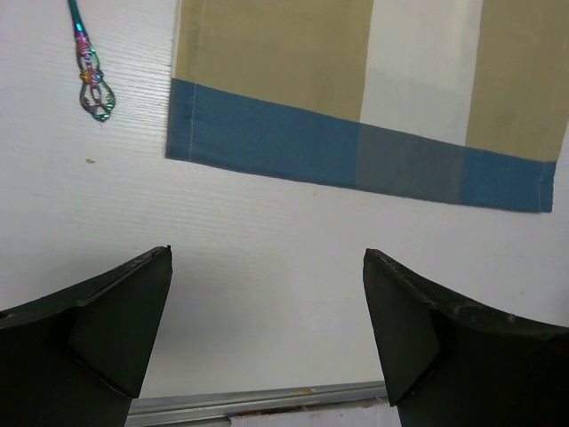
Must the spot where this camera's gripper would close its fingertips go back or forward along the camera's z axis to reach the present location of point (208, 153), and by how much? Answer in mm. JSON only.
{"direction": "forward", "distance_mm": 157}

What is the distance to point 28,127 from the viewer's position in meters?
0.264

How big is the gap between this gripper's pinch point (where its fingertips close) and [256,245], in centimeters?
18.4

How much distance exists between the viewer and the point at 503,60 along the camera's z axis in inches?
15.63

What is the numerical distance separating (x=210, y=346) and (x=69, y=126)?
0.741 feet

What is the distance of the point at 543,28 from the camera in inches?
16.18

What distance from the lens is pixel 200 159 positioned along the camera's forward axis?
305 mm

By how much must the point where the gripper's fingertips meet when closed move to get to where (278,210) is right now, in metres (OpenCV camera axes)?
(0.006, -0.023, 0.186)

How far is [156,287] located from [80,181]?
192 millimetres

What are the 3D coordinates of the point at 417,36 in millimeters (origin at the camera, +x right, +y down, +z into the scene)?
(144, -187, 357)

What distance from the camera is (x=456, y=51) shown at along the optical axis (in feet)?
1.228

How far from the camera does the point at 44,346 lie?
0.071 metres

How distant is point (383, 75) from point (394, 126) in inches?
2.07

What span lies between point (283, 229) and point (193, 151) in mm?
110

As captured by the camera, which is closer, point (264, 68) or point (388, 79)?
point (264, 68)

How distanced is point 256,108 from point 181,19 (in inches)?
3.70

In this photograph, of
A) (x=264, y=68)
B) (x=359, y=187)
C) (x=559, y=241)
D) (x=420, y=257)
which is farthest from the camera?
(x=559, y=241)

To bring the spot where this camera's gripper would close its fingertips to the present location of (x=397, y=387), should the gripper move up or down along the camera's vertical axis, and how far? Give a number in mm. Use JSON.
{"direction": "down", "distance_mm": 35}

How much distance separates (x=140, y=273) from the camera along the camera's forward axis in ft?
0.391

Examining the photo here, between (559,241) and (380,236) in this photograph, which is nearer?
(380,236)

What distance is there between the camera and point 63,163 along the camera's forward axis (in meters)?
0.274

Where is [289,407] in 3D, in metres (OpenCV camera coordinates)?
(0.012, 0.201, 0.366)

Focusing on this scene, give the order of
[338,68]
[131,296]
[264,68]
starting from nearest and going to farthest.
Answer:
[131,296] → [264,68] → [338,68]

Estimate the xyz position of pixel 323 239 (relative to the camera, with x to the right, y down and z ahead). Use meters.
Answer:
(0.046, 0.023, 0.354)

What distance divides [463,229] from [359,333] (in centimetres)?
17.5

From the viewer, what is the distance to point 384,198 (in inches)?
14.60

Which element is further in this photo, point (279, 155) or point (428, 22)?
point (428, 22)
